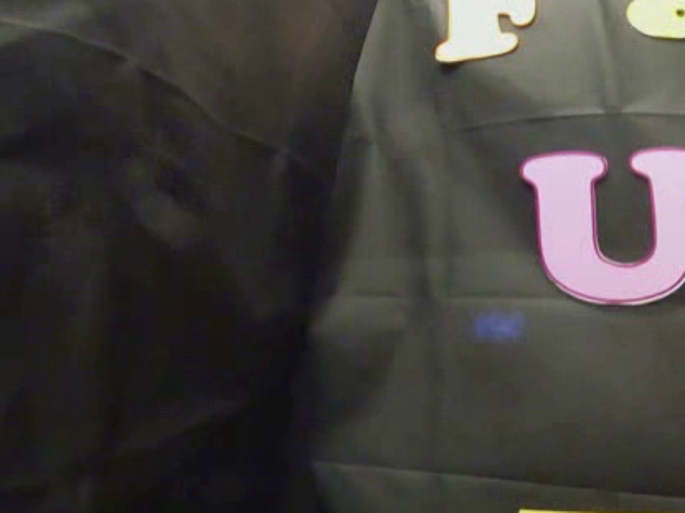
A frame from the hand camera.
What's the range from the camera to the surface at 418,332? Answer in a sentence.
In camera coordinates, the surface at 418,332 has a depth of 90.2 centimetres.

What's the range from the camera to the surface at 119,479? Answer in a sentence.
In camera coordinates, the surface at 119,479 has a depth of 40.0 centimetres.

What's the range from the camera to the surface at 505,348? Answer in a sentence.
In camera coordinates, the surface at 505,348 has a depth of 81.8 centimetres.

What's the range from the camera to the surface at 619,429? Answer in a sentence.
In camera coordinates, the surface at 619,429 has a depth of 68.7 centimetres.

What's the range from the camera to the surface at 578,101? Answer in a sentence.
In camera coordinates, the surface at 578,101 has a depth of 83.7 centimetres.

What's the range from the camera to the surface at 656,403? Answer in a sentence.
In camera coordinates, the surface at 656,403 has a depth of 66.8 centimetres.

